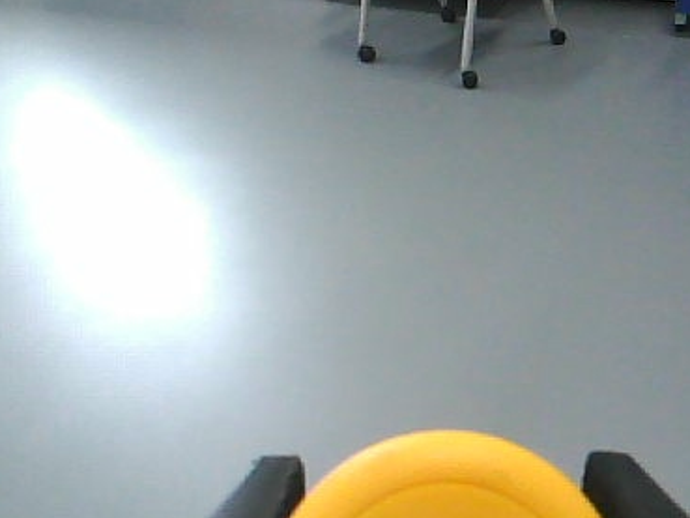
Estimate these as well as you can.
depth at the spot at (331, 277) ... 2.09 meters
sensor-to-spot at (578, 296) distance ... 1.95 meters
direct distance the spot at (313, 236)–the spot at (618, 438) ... 0.95 meters
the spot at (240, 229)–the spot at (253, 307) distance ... 0.35 meters
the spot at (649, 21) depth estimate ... 3.48 meters
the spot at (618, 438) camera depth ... 1.58 meters
